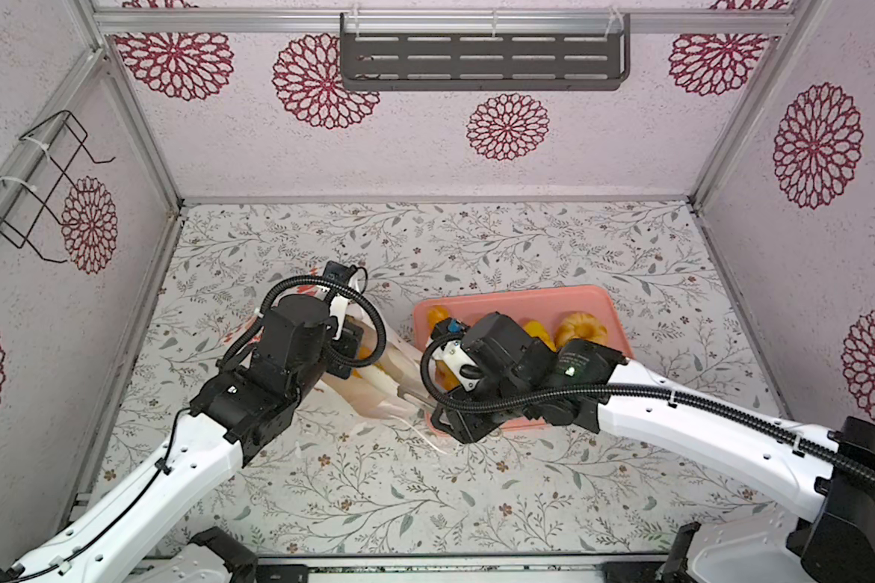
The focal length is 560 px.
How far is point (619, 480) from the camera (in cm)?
85.8
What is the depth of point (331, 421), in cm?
92.1
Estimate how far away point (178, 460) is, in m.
0.493
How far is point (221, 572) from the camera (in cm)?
63.0
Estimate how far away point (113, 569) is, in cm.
44.2
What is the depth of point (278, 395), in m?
0.586
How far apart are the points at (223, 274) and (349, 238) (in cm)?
26.3
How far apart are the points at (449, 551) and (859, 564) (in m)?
0.513
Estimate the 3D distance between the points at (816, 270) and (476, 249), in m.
0.594
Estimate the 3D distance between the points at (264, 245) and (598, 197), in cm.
75.2
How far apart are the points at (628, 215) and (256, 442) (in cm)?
95.8
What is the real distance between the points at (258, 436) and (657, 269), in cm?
87.9
